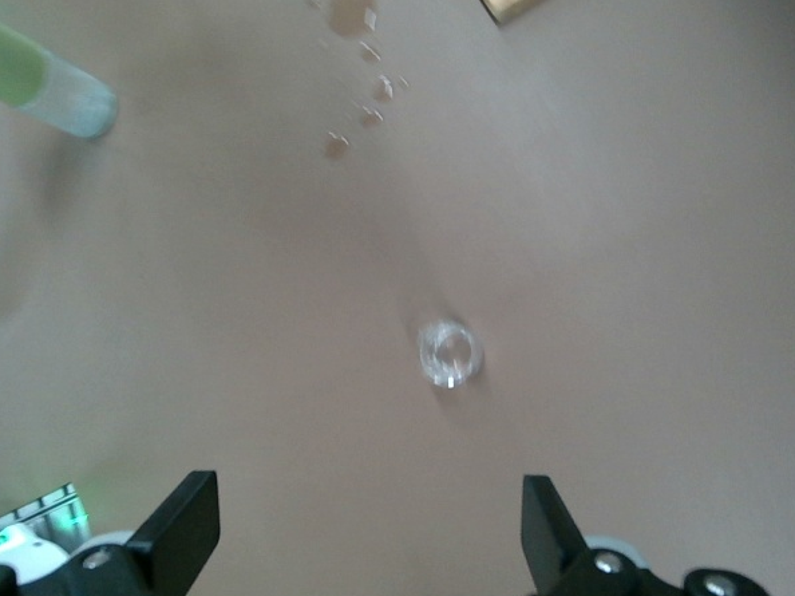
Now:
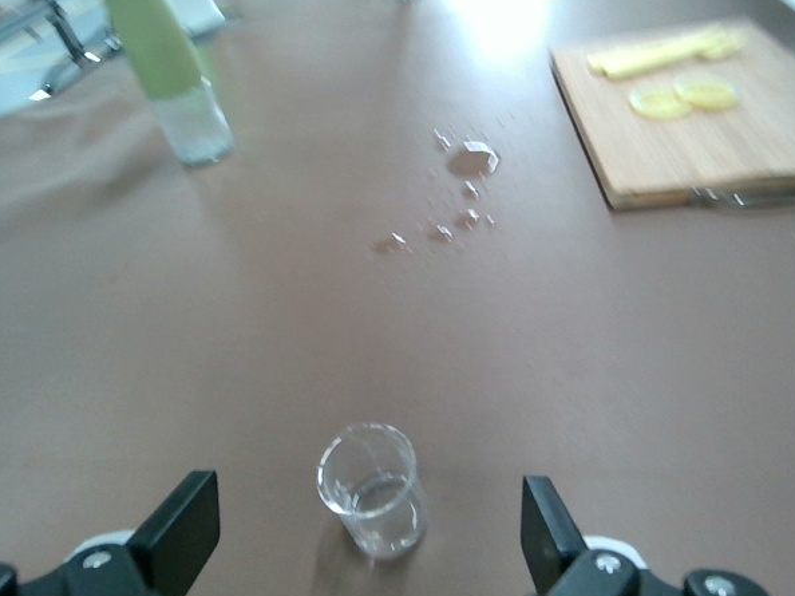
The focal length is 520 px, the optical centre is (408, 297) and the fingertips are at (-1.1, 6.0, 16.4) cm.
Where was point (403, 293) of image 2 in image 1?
[375, 189]
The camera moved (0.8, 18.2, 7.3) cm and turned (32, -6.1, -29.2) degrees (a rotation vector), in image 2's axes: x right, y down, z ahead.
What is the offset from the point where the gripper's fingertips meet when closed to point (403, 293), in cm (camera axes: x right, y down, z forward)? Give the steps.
In image 1: (375, 189)
Lens distortion: small
Corrected for the turn = (375, 189) rotated by (-32, 6.1, 29.2) degrees = (412, 488)
Parallax in y = 488 − 293 = 195 px
Pixels from centre = 488 − 297 = 191 px
Depth = (focal length × move down − pixels from centre × move ahead) / parallax = (520 × 18.2 − 191 × 7.3) / 195 = (9464 − 1394.3) / 195 = 8069.7 / 195 = 41.4 cm
Right of the camera = (x − centre x) × depth / focal length = (403 − 408) × 41.4 / 520 = -0.4 cm
Down from the camera = (y − centre y) × depth / focal length = (293 − 297) × 41.4 / 520 = -0.3 cm
From the fingertips = (right, down, depth) − fingertips = (-0.4, -0.3, 41.4) − (-1.1, 6.0, 16.4) = (0.7, -6.3, 25.0) cm
If I closed now, would that point be between the fingertips? no
